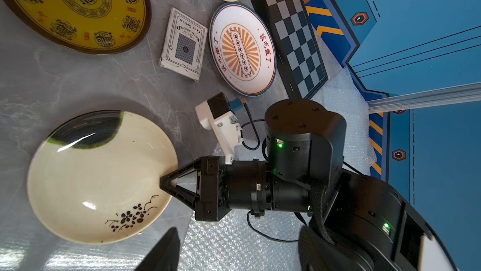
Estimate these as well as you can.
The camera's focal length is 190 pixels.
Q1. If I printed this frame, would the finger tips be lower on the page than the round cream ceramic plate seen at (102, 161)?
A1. Yes.

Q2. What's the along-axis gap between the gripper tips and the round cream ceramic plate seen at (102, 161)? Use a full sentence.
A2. The round cream ceramic plate seen at (102, 161) lies ahead of the gripper tips, along the gripper axis, by 0.135 metres.

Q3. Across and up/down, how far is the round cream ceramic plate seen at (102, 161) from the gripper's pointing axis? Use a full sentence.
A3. In the gripper's own frame, pointing the fingers straight at the round cream ceramic plate seen at (102, 161) calls for a shift of 0.177 metres to the left and 0.054 metres down.

